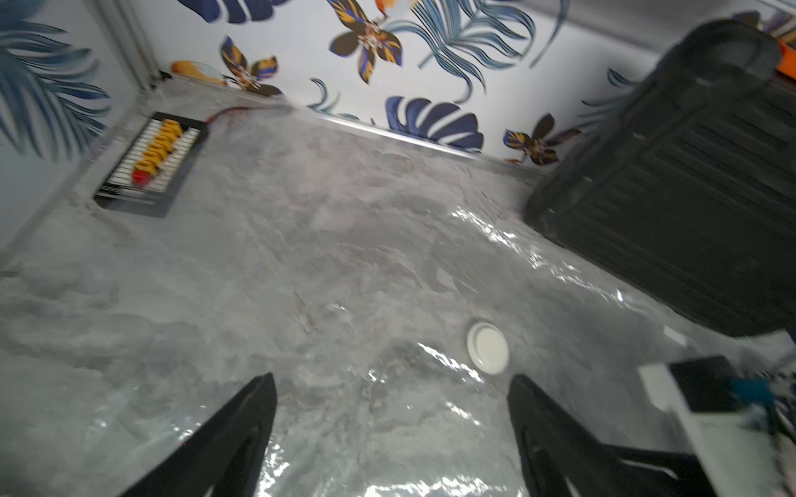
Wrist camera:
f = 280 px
Give the along-axis distance from the fingertip plane to the connector strip located at (150,164).
roughly 29.7 cm
To get the tool pointing straight at the connector strip located at (150,164), which way do I go and by how much?
left: 31.2 cm and up: 0.5 cm
